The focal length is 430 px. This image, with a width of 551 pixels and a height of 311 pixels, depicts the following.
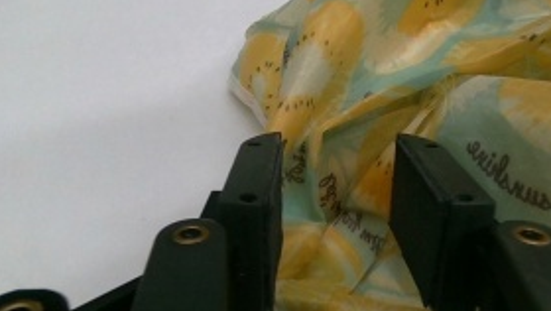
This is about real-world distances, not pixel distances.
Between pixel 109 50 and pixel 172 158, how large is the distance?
0.078 metres

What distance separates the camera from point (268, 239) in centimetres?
8.0

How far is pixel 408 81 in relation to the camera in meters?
0.125

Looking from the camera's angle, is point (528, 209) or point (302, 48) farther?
point (302, 48)

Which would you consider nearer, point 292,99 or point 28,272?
point 292,99

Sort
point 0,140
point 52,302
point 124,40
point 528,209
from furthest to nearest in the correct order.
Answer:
point 124,40
point 0,140
point 528,209
point 52,302

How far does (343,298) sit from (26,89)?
0.183 metres

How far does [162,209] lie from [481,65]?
12.4 cm

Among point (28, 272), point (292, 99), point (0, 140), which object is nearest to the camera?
point (292, 99)

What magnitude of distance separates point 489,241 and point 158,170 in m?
0.136

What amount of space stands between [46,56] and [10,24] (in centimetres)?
3.5

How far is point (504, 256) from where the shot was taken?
0.066 metres

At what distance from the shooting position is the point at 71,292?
152 mm

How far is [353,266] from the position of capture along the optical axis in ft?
0.369

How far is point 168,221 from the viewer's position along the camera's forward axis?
16.5cm

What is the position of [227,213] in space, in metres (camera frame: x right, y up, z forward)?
(-0.009, -0.011, 0.079)

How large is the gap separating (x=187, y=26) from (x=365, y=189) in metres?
0.150

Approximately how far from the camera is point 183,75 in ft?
0.686

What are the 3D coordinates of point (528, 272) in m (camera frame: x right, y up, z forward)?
(0.038, -0.018, 0.061)

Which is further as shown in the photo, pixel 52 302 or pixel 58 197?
pixel 58 197

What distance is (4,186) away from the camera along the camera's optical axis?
179mm

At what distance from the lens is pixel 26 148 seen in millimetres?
189

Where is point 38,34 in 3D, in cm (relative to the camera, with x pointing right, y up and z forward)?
(-12.1, 6.2, 23.2)
